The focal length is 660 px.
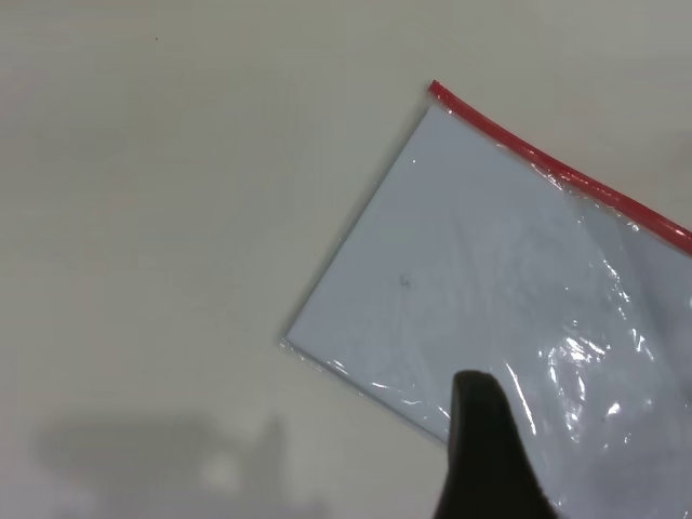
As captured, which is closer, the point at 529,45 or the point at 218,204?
the point at 218,204

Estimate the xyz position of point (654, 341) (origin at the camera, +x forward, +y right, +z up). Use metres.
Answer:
(0.499, 0.225, -0.055)

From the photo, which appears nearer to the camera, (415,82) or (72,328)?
(72,328)

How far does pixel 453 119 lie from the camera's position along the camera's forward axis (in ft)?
1.680

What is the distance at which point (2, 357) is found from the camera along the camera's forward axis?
1.278 ft

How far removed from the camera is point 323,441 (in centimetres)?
42.7

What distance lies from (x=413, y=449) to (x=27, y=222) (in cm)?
28.5

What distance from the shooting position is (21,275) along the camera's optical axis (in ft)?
1.326

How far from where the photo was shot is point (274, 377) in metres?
0.429

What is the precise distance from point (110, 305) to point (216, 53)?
7.67 inches

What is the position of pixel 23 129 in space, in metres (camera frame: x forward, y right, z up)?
(0.427, -0.211, 0.088)

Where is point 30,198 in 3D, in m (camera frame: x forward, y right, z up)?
(0.417, -0.201, 0.043)

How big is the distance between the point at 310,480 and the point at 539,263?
23.0cm

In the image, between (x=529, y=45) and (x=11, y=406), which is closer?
(x=11, y=406)

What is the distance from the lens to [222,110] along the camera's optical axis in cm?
46.6

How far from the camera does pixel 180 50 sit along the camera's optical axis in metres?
0.470

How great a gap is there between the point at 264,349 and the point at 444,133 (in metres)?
0.216

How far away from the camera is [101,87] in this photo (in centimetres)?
44.8

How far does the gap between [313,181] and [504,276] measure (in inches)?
6.18

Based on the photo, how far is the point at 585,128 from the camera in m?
0.538

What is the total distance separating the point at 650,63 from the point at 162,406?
1.580 ft
